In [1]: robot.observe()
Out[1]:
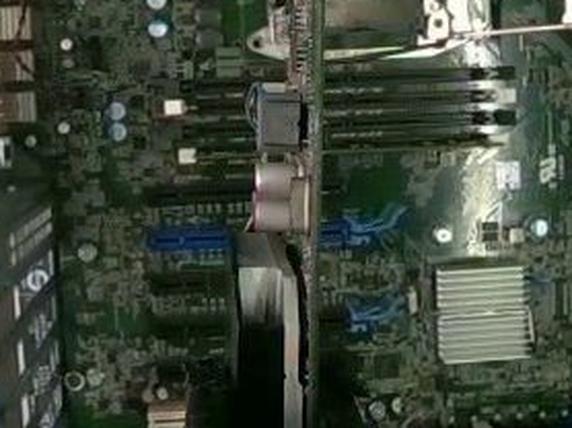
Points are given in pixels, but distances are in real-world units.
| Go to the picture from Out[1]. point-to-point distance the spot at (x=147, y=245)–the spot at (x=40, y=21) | 0.11m. |
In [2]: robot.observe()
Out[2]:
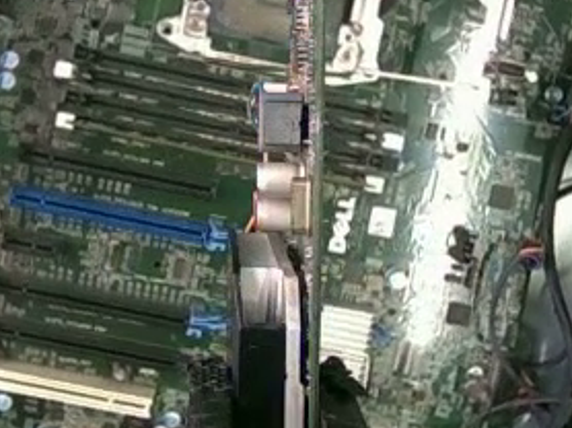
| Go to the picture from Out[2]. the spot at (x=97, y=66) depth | 0.36m. |
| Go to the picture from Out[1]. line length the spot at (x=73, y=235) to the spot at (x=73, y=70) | 0.08m. |
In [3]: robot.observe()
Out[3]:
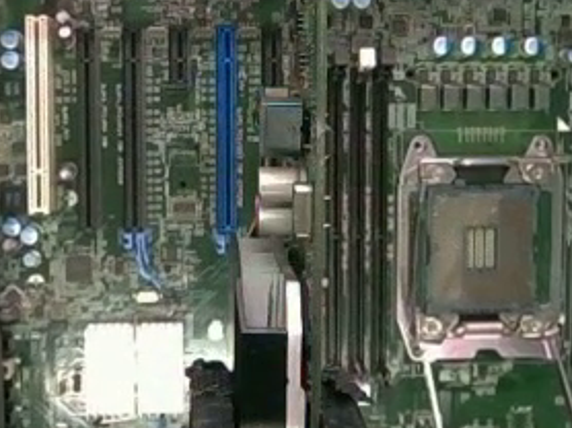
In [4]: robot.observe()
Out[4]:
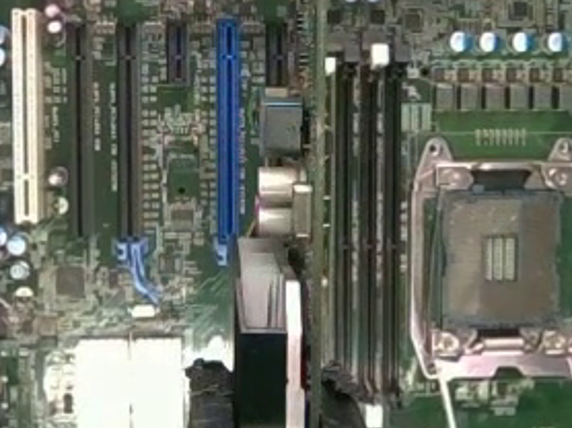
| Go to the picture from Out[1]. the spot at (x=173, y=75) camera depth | 0.36m. |
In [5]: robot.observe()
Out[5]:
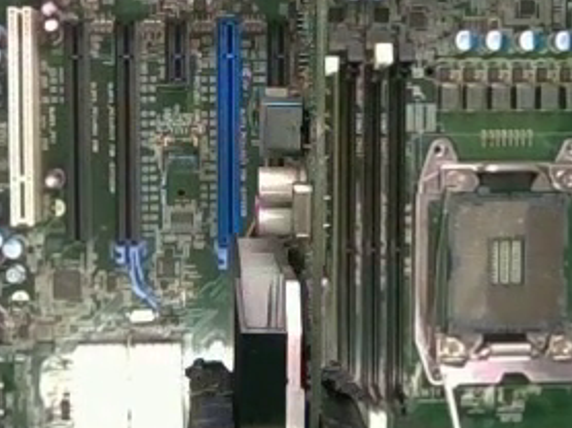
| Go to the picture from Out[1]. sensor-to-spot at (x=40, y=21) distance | 0.35m. |
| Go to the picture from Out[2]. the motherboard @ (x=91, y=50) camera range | 0.35m. |
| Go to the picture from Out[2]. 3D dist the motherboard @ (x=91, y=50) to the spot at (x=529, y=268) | 0.22m. |
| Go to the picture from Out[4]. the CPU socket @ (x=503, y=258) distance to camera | 0.35m. |
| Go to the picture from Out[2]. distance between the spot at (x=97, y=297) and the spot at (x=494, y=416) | 0.20m. |
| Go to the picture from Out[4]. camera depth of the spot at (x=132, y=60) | 0.33m. |
